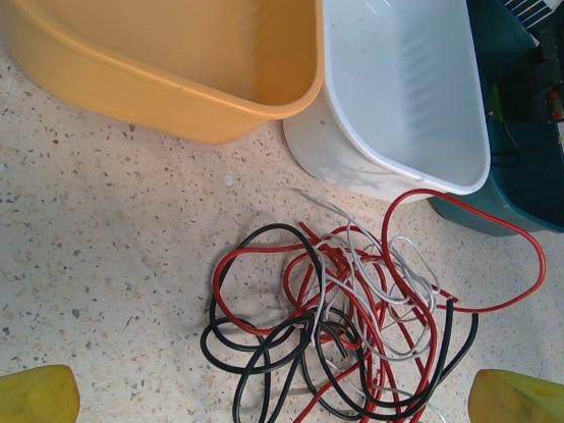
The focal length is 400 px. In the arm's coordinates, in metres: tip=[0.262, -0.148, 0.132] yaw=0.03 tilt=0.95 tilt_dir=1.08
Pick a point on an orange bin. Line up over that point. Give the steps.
Orange bin: at (202, 70)
Where the gripper would land: (126, 378)
Gap right in the image: about 0.023 m
Gap up in the image: about 0.185 m
Image right, in the arm's axes = (cos(yaw), sin(yaw)) = (cos(0.03), sin(0.03)) = (1.000, 0.030)
Image up, in the arm's axes = (-sin(yaw), cos(yaw)) = (-0.030, 1.000)
Move = gap right * image right + gap up * image up = 0.023 * (1.000, 0.030) + 0.185 * (-0.030, 1.000) = (0.017, 0.186) m
Goal = tip + move = (0.262, -0.148) + (0.017, 0.186) = (0.279, 0.038) m
Length of the move = sqrt(0.017^2 + 0.186^2) = 0.187 m
Lined up to begin with (within 0.02 m)? 0.187 >= 0.02, so no
